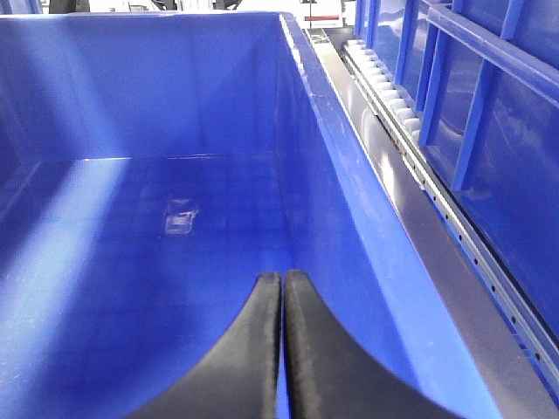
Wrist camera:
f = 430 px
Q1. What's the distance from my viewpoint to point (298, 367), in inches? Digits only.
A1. 3.0

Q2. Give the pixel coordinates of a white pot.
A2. no white pot in this image

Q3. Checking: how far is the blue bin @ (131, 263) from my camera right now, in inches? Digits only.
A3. 15.3

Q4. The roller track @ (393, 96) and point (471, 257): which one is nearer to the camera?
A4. point (471, 257)

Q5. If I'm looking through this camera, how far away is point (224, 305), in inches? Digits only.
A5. 13.7

